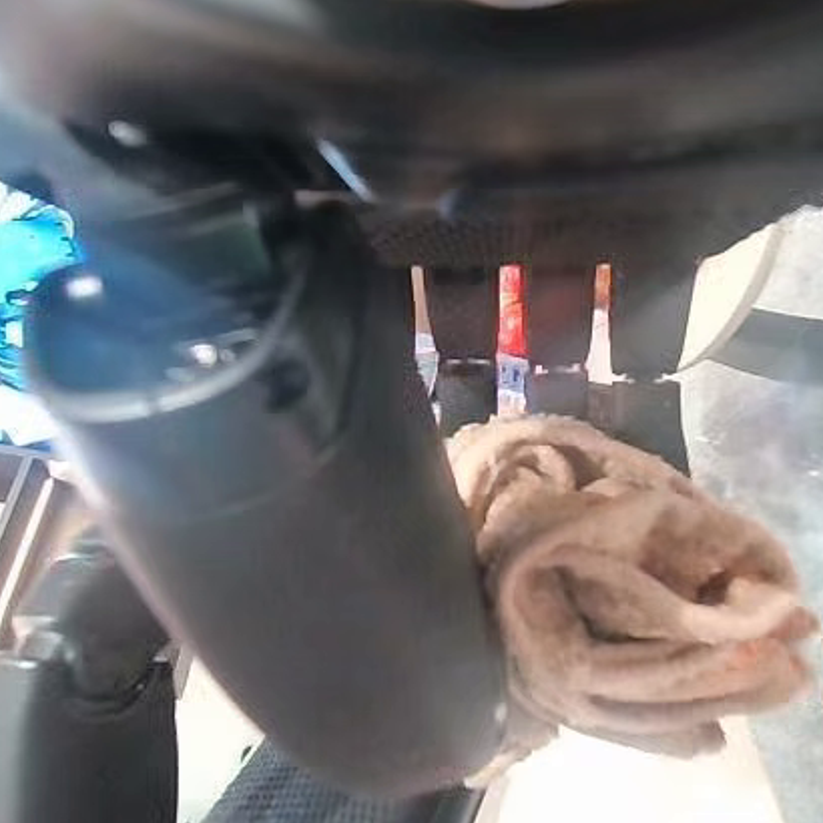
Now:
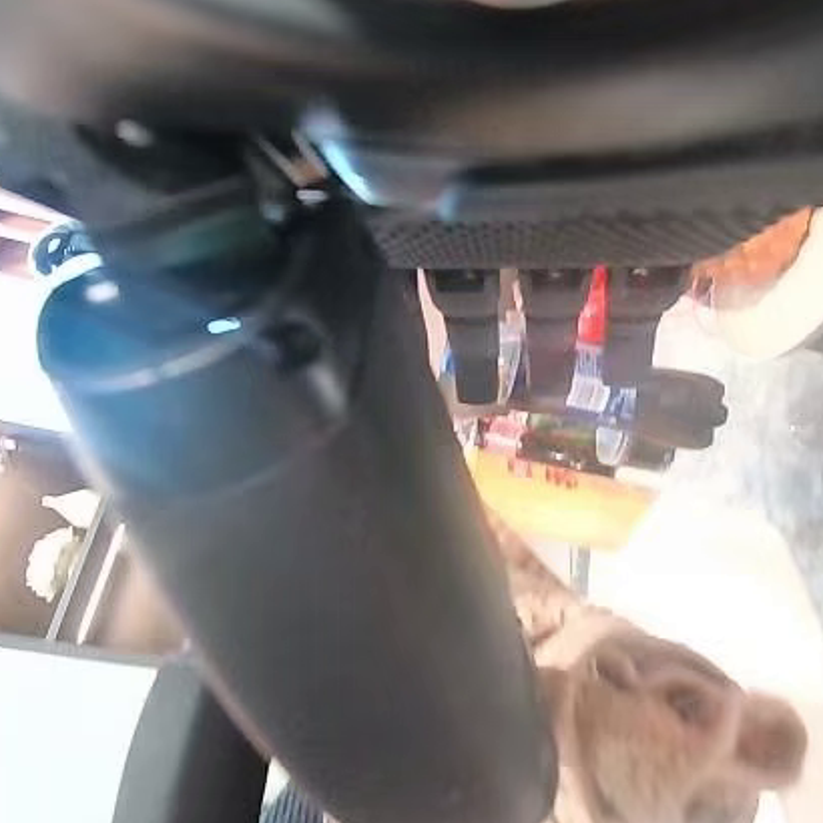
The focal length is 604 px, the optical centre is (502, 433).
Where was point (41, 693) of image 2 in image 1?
out of view
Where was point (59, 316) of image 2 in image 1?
on the gripper
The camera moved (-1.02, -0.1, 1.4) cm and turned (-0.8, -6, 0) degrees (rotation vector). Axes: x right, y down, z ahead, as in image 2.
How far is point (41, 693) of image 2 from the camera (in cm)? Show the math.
Match in image 1: out of view, so can't triangulate
Estimated depth ≈ 105.4 cm
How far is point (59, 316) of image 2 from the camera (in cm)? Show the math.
Match in image 1: it moves with the camera, so can't triangulate
Estimated depth ≈ 5.7 cm
